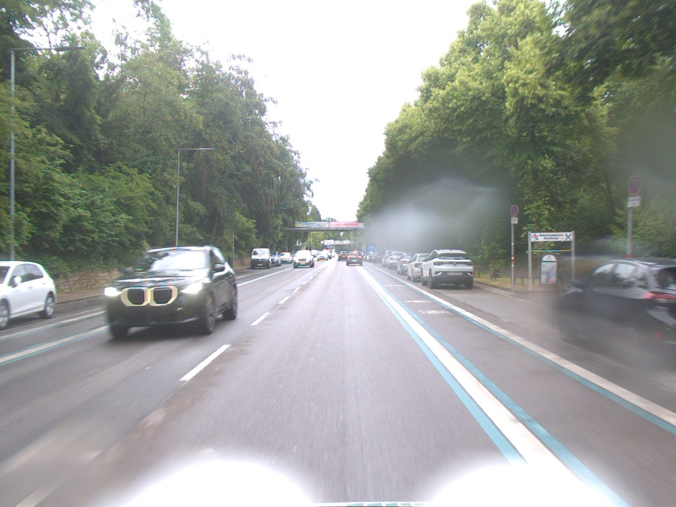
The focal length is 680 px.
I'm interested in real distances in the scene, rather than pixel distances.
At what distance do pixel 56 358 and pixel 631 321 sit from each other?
8.60 metres

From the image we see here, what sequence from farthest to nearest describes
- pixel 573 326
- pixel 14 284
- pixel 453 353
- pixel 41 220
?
pixel 41 220 > pixel 14 284 > pixel 573 326 > pixel 453 353

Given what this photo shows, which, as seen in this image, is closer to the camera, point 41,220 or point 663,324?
point 663,324

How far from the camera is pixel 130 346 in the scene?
11.7 m

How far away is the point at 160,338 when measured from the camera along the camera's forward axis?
1290 cm

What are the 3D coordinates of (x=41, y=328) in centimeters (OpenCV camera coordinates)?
(-681, 164, 1594)

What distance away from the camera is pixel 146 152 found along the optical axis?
135ft

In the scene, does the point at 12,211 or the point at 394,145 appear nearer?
the point at 12,211

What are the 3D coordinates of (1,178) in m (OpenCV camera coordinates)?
(-10.96, -2.31, 22.66)

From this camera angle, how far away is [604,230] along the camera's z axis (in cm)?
3635

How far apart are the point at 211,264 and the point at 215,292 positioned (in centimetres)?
254

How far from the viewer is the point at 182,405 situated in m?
6.87

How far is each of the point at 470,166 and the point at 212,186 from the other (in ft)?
75.3

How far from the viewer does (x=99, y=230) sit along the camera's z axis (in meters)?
30.3

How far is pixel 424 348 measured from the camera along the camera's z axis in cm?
1063

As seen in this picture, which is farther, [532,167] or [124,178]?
[124,178]

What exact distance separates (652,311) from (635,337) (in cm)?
45

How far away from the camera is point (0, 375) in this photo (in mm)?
9125

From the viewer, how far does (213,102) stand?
172 ft

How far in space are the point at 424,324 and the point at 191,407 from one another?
8.51m

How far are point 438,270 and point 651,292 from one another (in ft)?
64.1

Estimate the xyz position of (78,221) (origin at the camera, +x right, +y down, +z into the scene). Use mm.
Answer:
(-10887, -1275, 29083)

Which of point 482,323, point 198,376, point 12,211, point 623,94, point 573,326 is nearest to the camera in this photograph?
point 198,376
